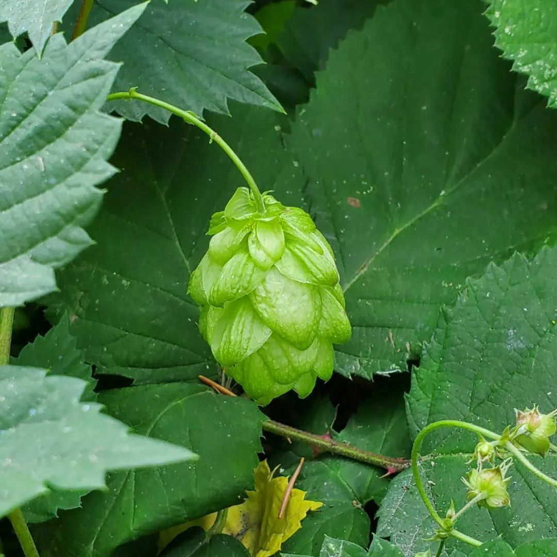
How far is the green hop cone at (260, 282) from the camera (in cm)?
37.8
